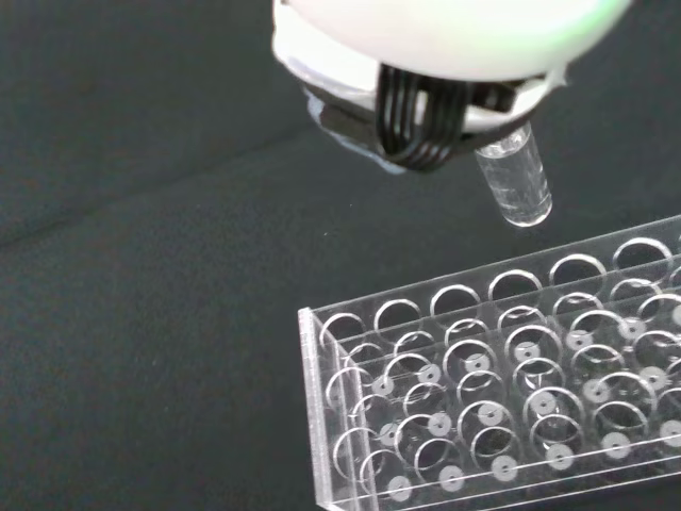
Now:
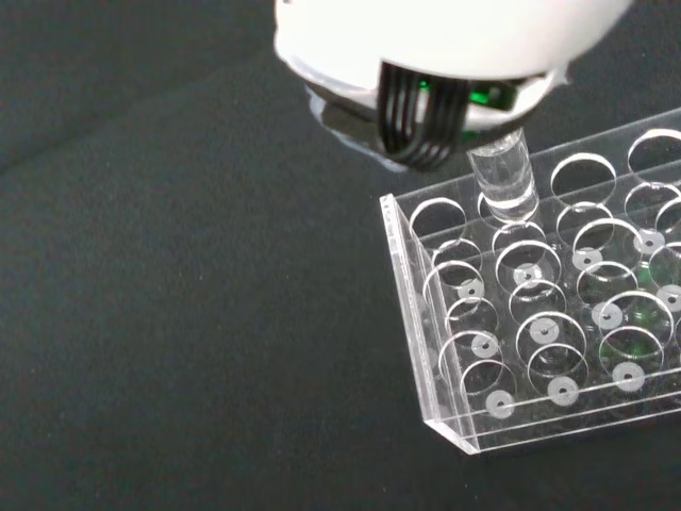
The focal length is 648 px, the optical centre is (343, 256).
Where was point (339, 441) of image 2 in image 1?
out of view
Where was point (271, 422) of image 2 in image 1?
[205, 497]
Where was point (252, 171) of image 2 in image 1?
[207, 269]
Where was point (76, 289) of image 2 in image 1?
[42, 366]
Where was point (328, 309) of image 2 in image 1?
[262, 396]
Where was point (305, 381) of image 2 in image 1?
[238, 461]
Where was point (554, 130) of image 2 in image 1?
[460, 251]
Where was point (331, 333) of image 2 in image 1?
[263, 418]
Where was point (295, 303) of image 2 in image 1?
[234, 390]
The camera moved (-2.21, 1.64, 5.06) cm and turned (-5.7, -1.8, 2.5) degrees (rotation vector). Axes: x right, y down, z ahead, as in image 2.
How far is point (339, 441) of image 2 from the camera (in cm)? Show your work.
Same point in image 1: out of view, so can't triangulate
Depth by eye ≈ 26.9 cm
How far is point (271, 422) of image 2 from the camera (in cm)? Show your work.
Same point in image 1: (205, 497)
Lens distortion: small
Corrected for the turn = (205, 497) rotated by (5.7, 1.8, -2.5) degrees = (239, 430)
Shift in x = 239 − 271 = -32 px
Pixels from centre = 239 − 343 = -104 px
Depth = (focal length × move right − pixels from centre × move ahead) ÷ shift = (648 × (-2.21) − (-104) × 5.06) ÷ (-32) = (-1432.08 − (-526.24)) ÷ (-32) = -905.84 ÷ (-32) = 28.3 cm
